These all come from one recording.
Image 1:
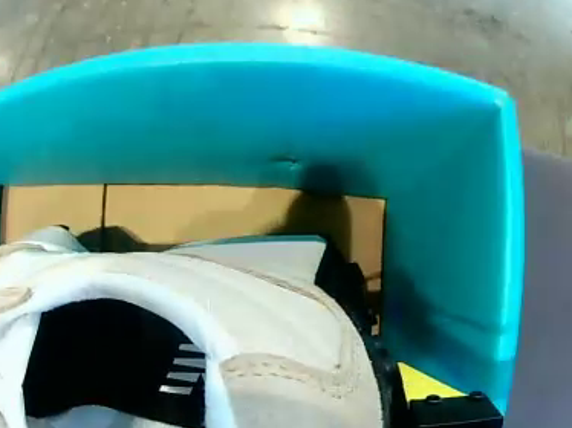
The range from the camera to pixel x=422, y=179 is 15.1 cm.
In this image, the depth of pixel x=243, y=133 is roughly 13.5 cm.
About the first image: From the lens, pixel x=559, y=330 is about 21.6 cm away.
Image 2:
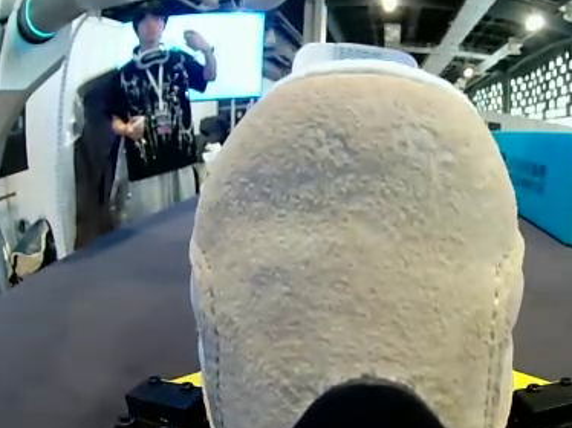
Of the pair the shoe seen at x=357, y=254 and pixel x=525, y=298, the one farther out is pixel x=525, y=298.
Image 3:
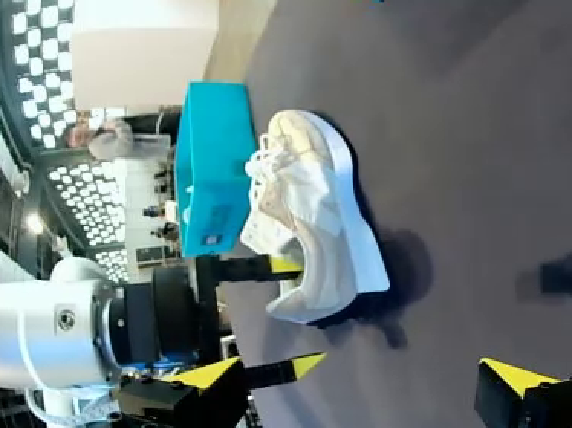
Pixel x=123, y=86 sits 515.2 cm from the camera.
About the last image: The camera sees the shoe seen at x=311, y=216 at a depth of 31.9 cm.
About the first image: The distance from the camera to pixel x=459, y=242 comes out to 11.4 cm.
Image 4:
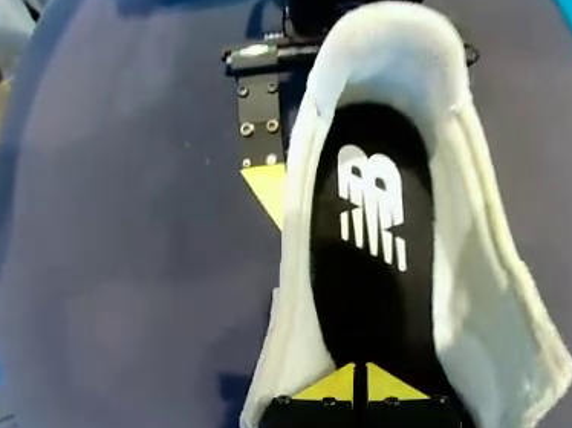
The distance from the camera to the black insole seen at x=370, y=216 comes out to 14.3 cm.
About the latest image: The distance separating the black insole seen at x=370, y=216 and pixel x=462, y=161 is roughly 5.4 cm.
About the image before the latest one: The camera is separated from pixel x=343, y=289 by 30.0 cm.
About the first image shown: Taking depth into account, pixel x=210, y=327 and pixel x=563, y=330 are 33.6 cm apart.
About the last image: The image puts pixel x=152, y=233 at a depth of 19.9 cm.
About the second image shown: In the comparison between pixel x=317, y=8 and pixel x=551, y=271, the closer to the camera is pixel x=551, y=271.
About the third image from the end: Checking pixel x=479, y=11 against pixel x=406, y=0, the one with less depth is pixel x=479, y=11.
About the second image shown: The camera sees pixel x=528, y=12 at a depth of 389.2 cm.
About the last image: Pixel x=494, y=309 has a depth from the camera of 8.9 cm.
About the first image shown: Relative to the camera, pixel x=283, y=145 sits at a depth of 14.6 cm.
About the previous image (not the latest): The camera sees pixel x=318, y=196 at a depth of 33.4 cm.
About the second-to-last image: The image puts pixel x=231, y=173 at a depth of 62.3 cm.
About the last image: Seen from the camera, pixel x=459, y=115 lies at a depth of 9.2 cm.
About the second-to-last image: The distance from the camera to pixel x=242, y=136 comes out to 67.5 cm.
